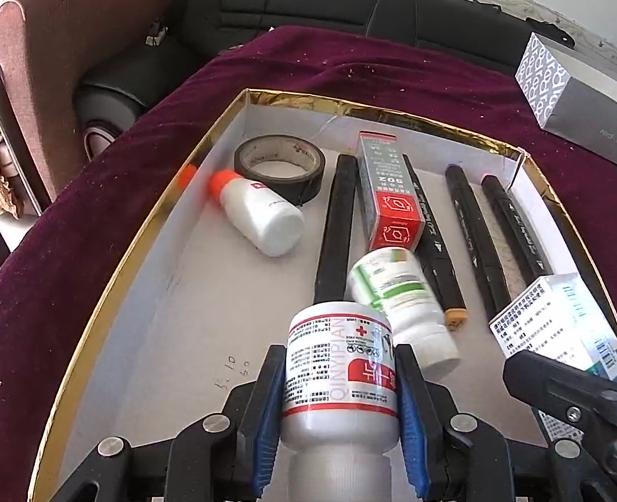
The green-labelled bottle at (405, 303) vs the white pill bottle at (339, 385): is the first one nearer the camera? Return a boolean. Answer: False
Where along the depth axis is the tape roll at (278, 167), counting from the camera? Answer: 23.1 centimeters.
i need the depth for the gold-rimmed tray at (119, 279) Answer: 11.7 centimeters.
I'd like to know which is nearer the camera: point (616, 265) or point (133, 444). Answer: Point (133, 444).
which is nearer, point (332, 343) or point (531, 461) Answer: Point (531, 461).
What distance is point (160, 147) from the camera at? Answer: 24.2 centimeters.
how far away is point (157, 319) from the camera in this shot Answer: 14.8 centimeters.
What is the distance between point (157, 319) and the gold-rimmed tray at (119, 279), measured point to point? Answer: 3.7 centimeters.
